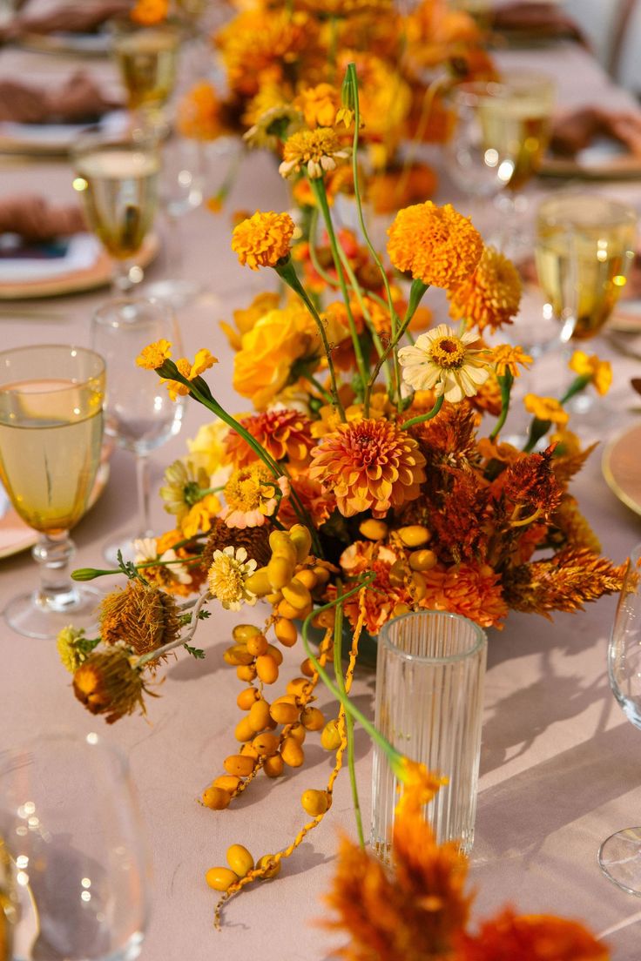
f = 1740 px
how long the clear glass cylinder vase at pixel (x=430, y=719) in real life
Roughly is fine. Say it as you would aloud.
Answer: One hundred forty-one millimetres
Give me the longest visible dimension of the stemmed water goblet at pixel (x=136, y=394). Roughly is fine. Say it as you would aloud.
Answer: Two hundred twelve millimetres
40 millimetres wide hole, the clear glass cylinder vase at pixel (x=430, y=719) pass or not
Write 1 for yes and 0 for no.
Answer: 0
Report the point-to-point distance between the orange marigold pompom at pixel (x=369, y=466) and the stemmed water goblet at pixel (x=136, y=394). Roughly is fine. Say it as you would aloud.
Answer: Three hundred forty-eight millimetres
will need to grip the orange marigold pompom at pixel (x=369, y=466), how wide is it
Roughly is fine. Say it as you would aloud.
Answer: Seventy-two millimetres
camera to the stemmed water goblet at pixel (x=136, y=394) distance pls
Roughly is fine. Say it as you would aloud.
Answer: One thousand four hundred nine millimetres
